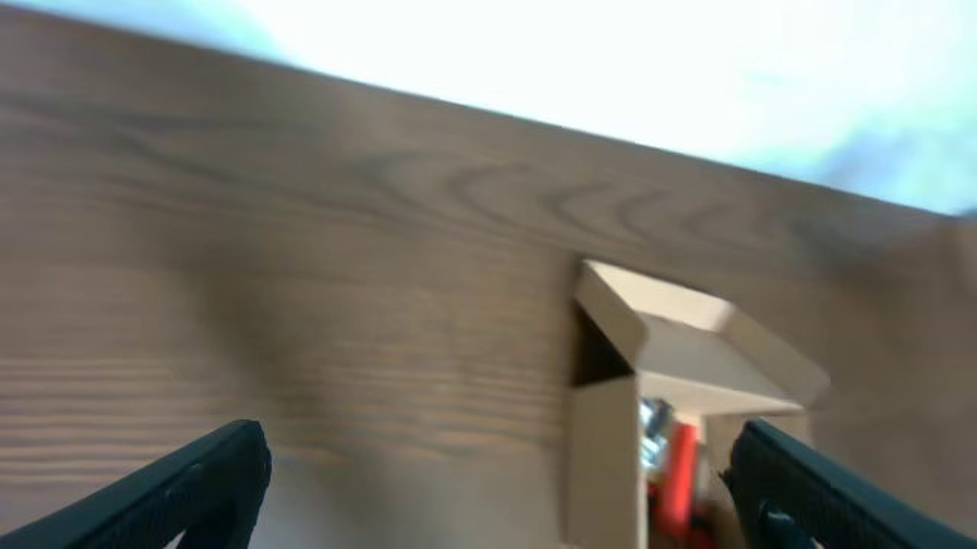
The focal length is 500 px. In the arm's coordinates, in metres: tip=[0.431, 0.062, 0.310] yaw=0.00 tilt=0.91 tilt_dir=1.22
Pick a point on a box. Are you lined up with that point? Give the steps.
Box: at (690, 353)
Going straight down, the gripper lands at: (314, 465)
Error right in the image ≈ 0.326 m
Error up in the image ≈ 0.106 m
Image right, in the arm's axes = (cos(yaw), sin(yaw)) = (cos(0.00), sin(0.00)) = (1.000, 0.000)
Image up, in the arm's axes = (-sin(yaw), cos(yaw)) = (0.000, 1.000)
Move = error right × image right + error up × image up = 0.326 × (1.000, 0.000) + 0.106 × (0.000, 1.000) = (0.326, 0.106) m
New position = tip + move = (0.431, 0.062) + (0.326, 0.106) = (0.757, 0.168) m
Length of the move = √(0.326² + 0.106²) = 0.343 m
Lined up (within 0.02 m)? 0.343 ≥ 0.02, so no
